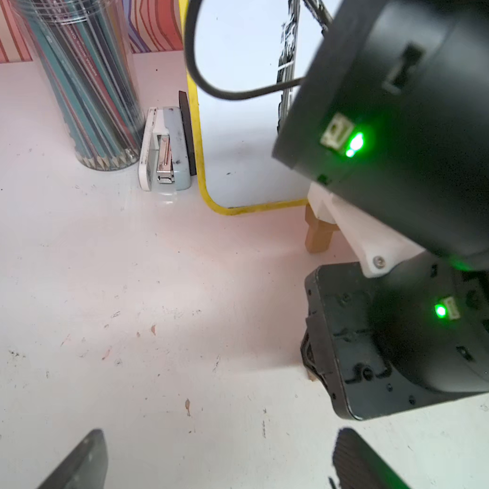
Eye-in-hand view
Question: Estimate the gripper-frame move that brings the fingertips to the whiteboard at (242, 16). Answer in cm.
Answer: right 1.3; up 12.8; forward 16.8

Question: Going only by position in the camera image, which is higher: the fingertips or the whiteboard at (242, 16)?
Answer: the whiteboard at (242, 16)

